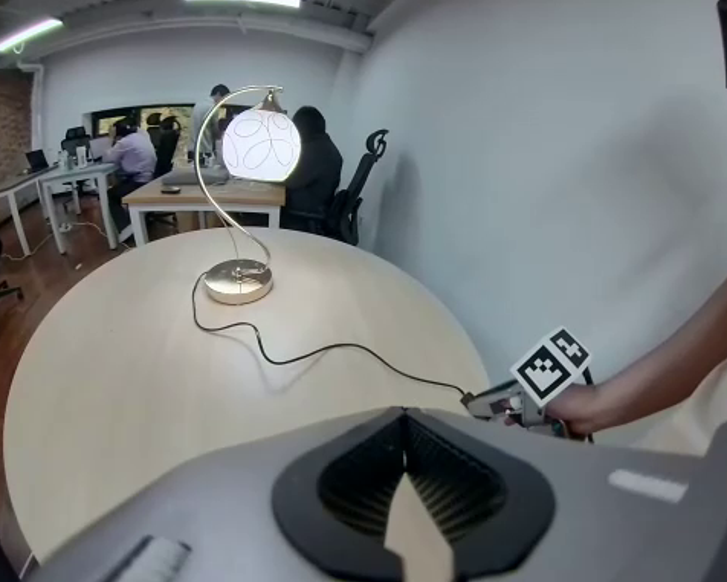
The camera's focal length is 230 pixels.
[INFO] estimated depth of the lit lamp at (260, 144): 31.2 cm
[INFO] pixel (197, 258) vs pixel (440, 404) depth delta: 20.7 cm
[INFO] camera depth of pixel (535, 313): 61.7 cm
[INFO] pixel (332, 416) distance from lens: 31.4 cm
[INFO] pixel (564, 341) distance from viewpoint: 21.7 cm
[INFO] pixel (558, 400) depth from viewpoint: 20.5 cm
